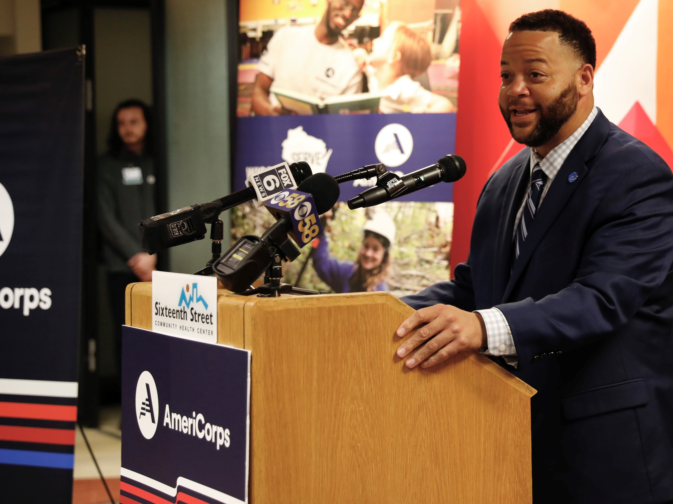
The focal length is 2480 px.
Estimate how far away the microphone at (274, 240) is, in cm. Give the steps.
Edges: (331, 177), (224, 287)
True size across the line of sight ≈ 34.2 cm
Size in pixels = sqrt((331 - 224)^2 + (287 - 177)^2) = 153 px
Distance = focal length * true size / size in pixels = 2480 * 34.2 / 153 = 554.4 cm
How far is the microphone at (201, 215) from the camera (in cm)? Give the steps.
Edges: (141, 238), (312, 173)
True size across the line of sight ≈ 42.5 cm
Size in pixels = sqrt((312 - 141)^2 + (238 - 173)^2) = 183 px
Distance = focal length * true size / size in pixels = 2480 * 42.5 / 183 = 576.0 cm
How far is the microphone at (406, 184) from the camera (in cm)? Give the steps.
Edges: (348, 200), (466, 164)
True size across the line of sight ≈ 29.1 cm
Size in pixels = sqrt((466 - 348)^2 + (200 - 164)^2) = 123 px
Distance = focal length * true size / size in pixels = 2480 * 29.1 / 123 = 586.7 cm
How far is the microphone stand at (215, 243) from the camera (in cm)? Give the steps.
Edges: (222, 220), (203, 275)
True size across the line of sight ≈ 13.5 cm
Size in pixels = sqrt((222 - 203)^2 + (275 - 220)^2) = 58 px
Distance = focal length * true size / size in pixels = 2480 * 13.5 / 58 = 577.2 cm
